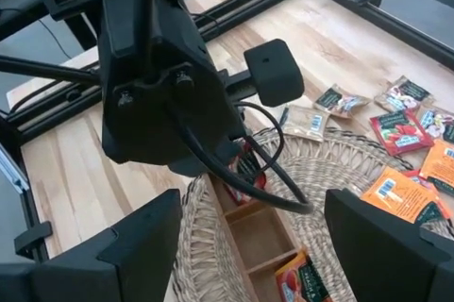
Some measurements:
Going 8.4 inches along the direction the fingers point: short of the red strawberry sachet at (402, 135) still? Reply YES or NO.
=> YES
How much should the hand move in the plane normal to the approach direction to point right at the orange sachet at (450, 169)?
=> Right 30.7 centimetres and down 12.5 centimetres
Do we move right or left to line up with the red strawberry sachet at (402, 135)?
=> Right
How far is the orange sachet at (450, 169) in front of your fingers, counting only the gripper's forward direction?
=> 29.2 centimetres
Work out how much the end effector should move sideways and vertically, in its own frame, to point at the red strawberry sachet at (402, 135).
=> Right 26.2 centimetres and down 9.3 centimetres
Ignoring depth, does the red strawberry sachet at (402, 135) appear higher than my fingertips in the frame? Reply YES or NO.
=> YES
